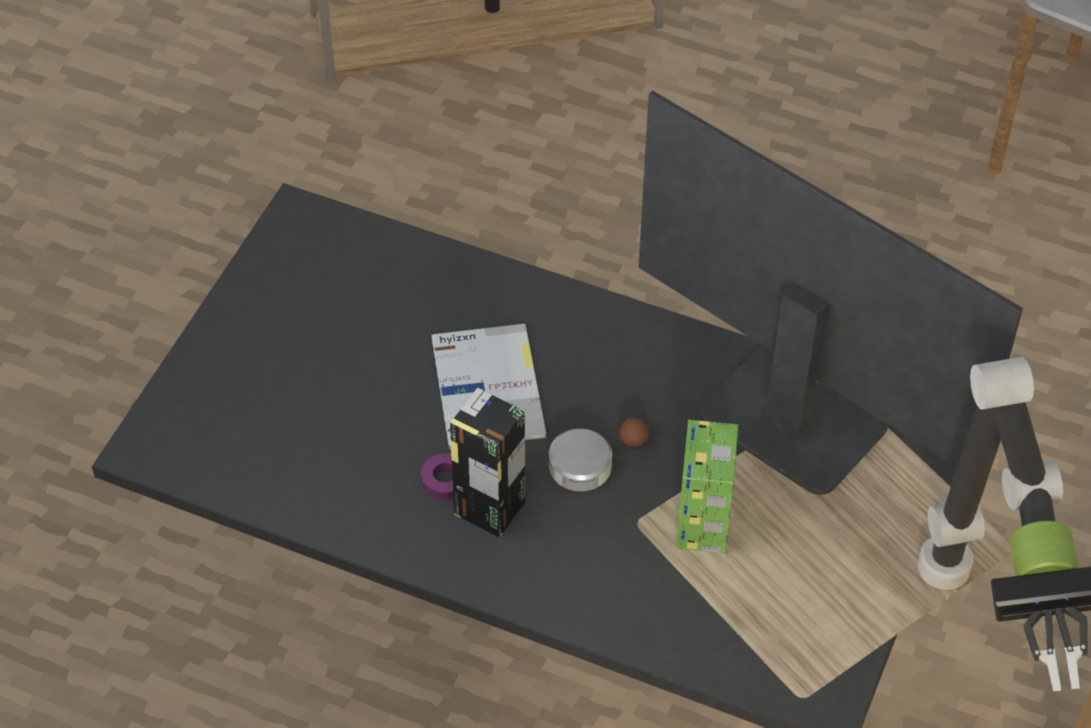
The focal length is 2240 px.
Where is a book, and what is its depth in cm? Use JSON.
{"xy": [489, 371], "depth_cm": 311.7}
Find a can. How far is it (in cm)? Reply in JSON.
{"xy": [580, 459], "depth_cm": 299.4}
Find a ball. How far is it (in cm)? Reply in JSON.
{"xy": [634, 432], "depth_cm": 302.0}
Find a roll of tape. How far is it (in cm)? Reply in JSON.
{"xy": [432, 482], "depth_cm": 298.9}
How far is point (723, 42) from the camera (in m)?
4.699
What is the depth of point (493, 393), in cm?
309.4
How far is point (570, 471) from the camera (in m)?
2.982
